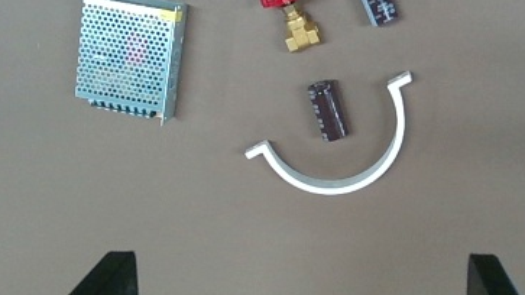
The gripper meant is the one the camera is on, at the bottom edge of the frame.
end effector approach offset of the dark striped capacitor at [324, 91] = 0.436 metres
